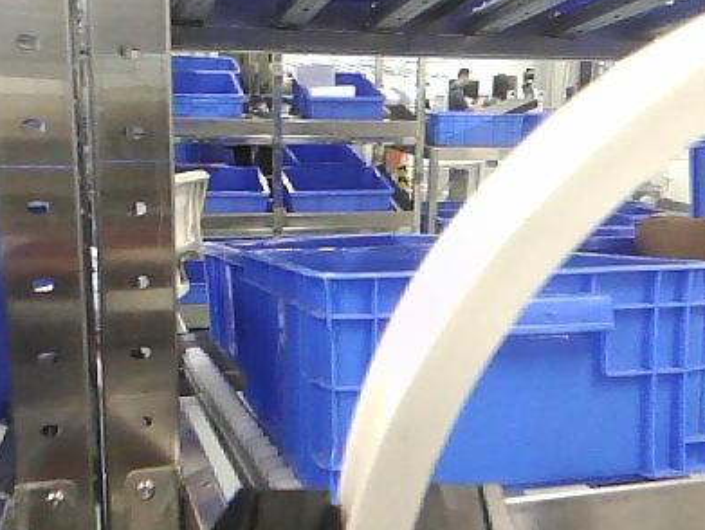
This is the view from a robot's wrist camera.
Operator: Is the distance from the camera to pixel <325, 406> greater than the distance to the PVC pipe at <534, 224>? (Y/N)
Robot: Y.
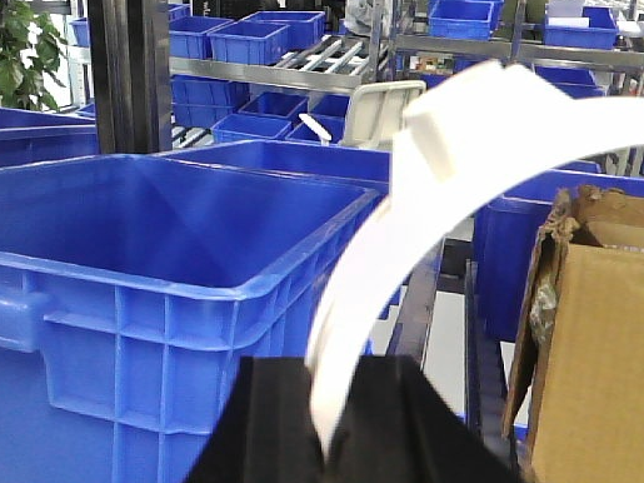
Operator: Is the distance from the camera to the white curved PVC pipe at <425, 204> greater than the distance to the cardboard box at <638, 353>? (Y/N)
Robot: N.
